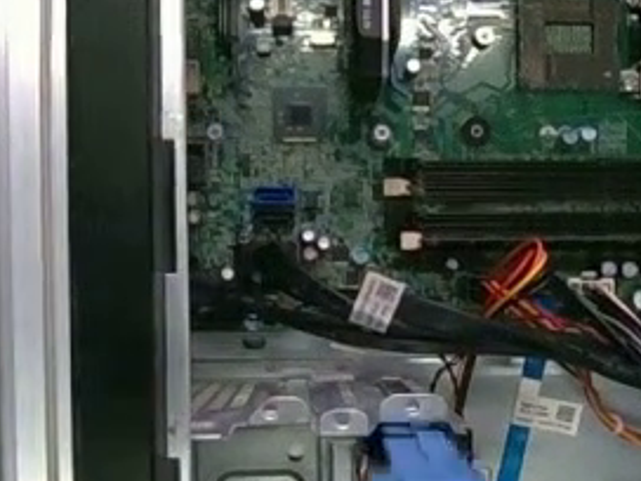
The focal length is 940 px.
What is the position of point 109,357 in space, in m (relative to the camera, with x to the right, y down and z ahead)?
(-0.049, 0.027, 0.218)

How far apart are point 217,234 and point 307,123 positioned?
5.7 cm

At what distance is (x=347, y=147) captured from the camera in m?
0.380

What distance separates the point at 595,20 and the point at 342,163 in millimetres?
118

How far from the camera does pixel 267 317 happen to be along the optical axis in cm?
32.8

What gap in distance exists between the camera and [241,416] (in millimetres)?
242

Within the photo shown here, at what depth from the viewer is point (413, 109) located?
382 mm

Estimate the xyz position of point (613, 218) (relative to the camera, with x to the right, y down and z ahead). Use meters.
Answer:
(0.118, -0.009, 0.372)

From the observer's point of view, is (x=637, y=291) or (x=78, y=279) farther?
(x=637, y=291)

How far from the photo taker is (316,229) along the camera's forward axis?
1.238 ft

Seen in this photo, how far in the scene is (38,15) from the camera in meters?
0.399

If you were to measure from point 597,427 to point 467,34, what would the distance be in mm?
175

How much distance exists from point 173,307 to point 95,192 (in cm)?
3.2

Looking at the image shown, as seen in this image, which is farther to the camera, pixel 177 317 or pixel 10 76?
pixel 10 76

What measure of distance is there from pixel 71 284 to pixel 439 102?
206mm

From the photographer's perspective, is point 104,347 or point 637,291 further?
point 637,291

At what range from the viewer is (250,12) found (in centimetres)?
37.5

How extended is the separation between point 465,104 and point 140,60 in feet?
0.622

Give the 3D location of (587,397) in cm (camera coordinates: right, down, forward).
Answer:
(10.5, 6.1, 35.8)

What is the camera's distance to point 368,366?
0.375 meters

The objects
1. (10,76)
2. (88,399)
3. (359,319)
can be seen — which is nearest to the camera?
(88,399)

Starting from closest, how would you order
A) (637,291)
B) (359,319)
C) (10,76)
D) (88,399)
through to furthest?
1. (88,399)
2. (359,319)
3. (637,291)
4. (10,76)

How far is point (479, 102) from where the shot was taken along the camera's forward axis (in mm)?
383
